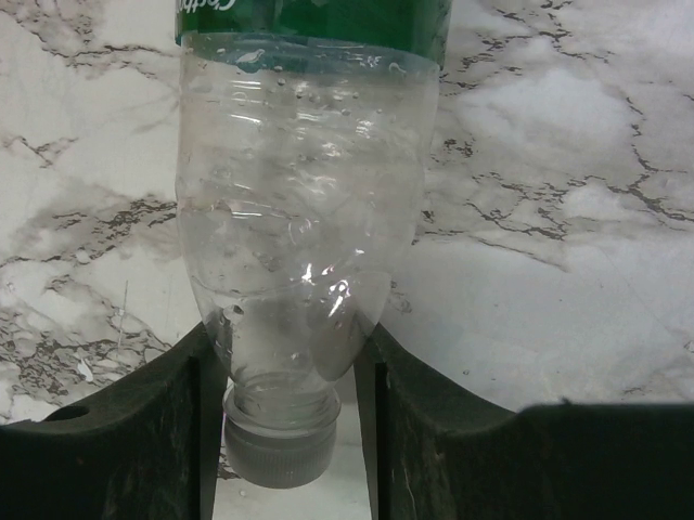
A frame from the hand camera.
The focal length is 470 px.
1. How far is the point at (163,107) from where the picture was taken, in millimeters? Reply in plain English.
Seen from the camera, the point at (163,107) lies at a depth of 154 millimeters.
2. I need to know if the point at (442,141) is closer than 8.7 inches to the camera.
yes
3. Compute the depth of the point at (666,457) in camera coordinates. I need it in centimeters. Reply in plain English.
The camera is separated from the point at (666,457) by 3.4 centimeters.
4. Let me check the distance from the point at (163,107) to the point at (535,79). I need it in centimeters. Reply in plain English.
From the point at (163,107) to the point at (535,79) it is 11.5 centimeters.
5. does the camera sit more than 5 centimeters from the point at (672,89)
yes
